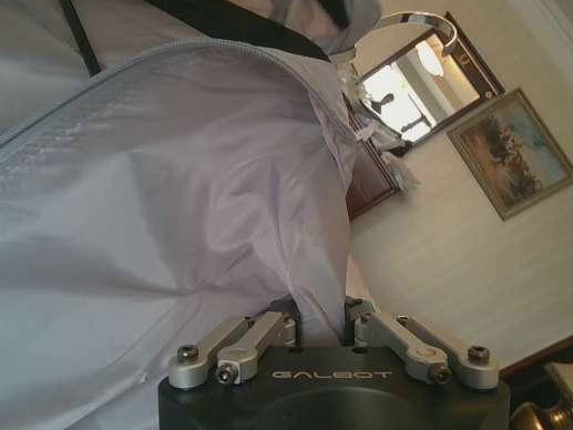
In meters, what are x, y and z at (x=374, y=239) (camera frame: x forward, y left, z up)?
(3.554, -0.720, -0.205)

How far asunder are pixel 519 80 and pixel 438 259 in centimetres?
149.8

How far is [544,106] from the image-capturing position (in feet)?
10.366

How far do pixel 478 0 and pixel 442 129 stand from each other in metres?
1.015

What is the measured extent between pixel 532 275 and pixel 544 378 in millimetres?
737

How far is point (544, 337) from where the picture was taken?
322.4cm

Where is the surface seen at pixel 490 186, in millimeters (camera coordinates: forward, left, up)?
(3284, -1568, 217)

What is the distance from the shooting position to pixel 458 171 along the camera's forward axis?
10.994 feet

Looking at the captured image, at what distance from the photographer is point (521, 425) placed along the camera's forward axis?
6.798ft

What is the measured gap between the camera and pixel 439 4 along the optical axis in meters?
3.322

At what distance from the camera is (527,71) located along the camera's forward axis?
3.179m

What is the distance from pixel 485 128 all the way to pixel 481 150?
172 mm

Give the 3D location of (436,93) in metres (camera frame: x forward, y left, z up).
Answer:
(3.334, -1.167, 0.947)

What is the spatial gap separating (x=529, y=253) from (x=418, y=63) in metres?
1.690

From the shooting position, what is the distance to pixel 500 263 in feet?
10.813

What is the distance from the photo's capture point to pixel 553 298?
319.8 centimetres

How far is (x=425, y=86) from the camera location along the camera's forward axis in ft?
11.000

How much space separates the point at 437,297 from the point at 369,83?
5.903ft
